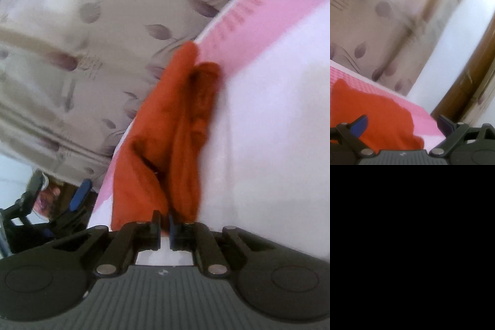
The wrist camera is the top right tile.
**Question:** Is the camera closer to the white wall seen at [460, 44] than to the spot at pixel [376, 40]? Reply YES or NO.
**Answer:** NO

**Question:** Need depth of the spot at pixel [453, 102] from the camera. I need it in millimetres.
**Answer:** approximately 1135 millimetres

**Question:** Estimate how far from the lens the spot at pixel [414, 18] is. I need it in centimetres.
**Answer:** approximately 57.1 centimetres

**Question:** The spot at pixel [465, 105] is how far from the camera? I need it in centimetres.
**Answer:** approximately 126.7 centimetres

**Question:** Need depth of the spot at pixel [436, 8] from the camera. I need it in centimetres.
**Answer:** approximately 56.6 centimetres

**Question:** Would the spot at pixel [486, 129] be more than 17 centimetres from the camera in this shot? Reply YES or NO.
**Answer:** NO

